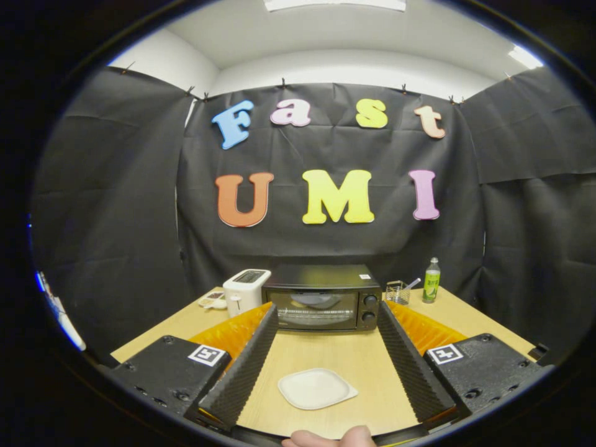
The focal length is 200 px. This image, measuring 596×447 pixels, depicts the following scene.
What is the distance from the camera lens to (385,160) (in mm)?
956

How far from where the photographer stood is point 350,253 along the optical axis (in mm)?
939

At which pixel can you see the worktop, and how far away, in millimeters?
[354, 354], 403 millimeters

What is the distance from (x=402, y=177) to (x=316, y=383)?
1054mm

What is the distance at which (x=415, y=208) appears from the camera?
2.949ft

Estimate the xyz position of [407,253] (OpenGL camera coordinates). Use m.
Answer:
(0.549, -0.173, -0.909)

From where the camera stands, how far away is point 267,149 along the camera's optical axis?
103.7 cm

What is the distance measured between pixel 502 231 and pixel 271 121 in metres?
1.470

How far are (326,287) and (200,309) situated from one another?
21.22 inches

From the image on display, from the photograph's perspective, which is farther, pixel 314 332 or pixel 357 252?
pixel 357 252

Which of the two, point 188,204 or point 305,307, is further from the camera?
point 188,204

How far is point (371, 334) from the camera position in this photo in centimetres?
47.7

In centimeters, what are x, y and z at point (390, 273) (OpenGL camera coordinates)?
(45.8, -28.9, -91.7)

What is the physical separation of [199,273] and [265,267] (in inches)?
16.50

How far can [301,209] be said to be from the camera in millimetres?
995

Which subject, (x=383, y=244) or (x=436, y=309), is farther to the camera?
(x=383, y=244)

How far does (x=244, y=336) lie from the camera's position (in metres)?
0.095

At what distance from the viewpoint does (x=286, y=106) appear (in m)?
1.036

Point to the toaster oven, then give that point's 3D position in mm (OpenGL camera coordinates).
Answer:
(323, 297), at (61, -223, -498)

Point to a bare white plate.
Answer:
(316, 388)
